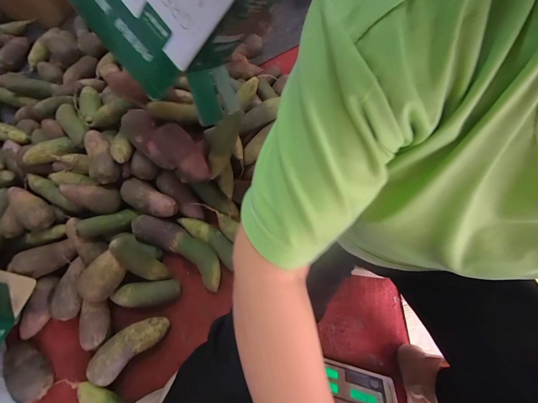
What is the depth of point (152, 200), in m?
0.68
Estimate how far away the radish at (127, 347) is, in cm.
63.1
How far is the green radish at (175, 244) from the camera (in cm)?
69.6
